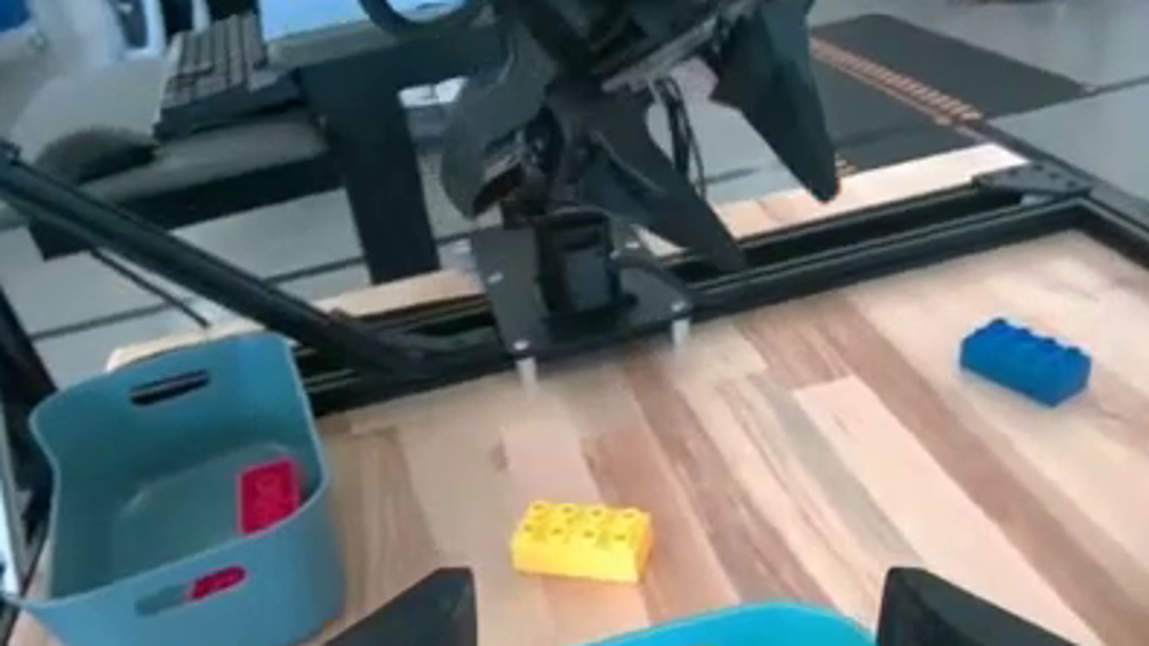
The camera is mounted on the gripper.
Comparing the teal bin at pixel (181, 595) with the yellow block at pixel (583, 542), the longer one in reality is the teal bin.
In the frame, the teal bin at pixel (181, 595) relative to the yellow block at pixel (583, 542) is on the left.
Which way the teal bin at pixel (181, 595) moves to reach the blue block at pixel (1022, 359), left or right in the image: right.
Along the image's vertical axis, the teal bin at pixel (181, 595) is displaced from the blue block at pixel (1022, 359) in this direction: down.
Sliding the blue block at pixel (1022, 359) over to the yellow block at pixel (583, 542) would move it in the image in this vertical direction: down.
